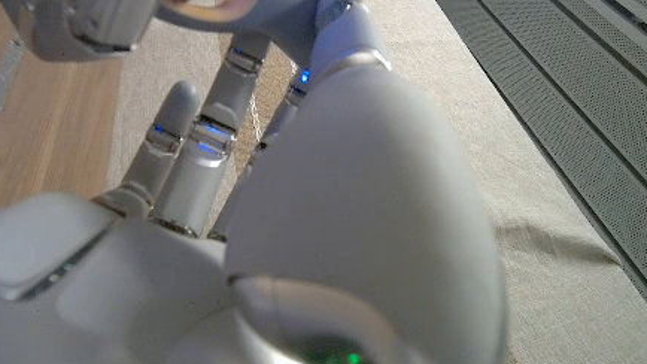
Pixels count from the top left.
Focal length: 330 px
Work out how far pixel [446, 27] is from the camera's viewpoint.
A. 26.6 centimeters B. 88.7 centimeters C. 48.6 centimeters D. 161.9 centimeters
B
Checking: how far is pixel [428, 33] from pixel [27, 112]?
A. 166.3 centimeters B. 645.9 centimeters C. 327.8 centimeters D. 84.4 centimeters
D
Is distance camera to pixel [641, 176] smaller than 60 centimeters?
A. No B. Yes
A
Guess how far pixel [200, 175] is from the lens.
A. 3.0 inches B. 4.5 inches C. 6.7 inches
B
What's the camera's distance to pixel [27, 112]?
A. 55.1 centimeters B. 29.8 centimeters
B
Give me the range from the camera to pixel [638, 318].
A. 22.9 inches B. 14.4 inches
A
